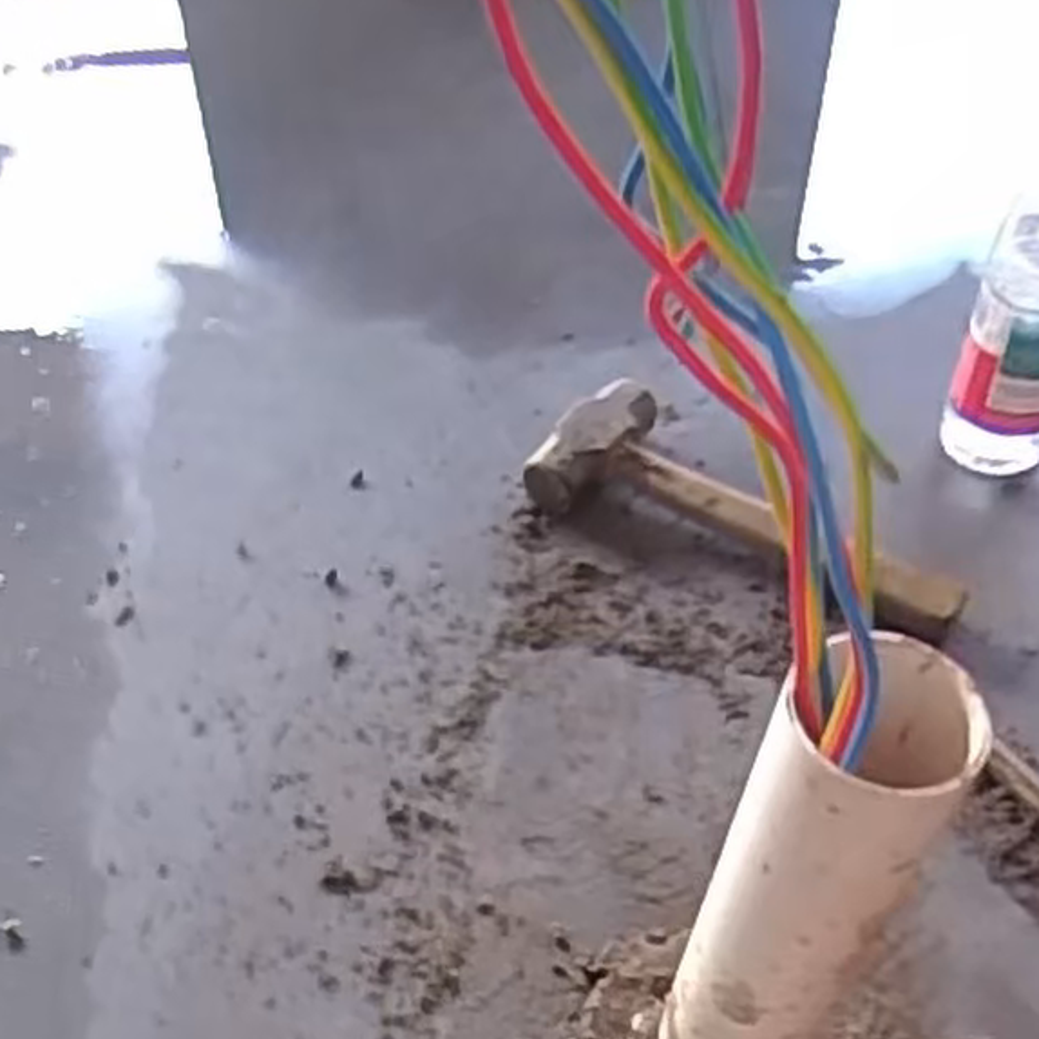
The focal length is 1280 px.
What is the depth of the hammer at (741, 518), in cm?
75.3
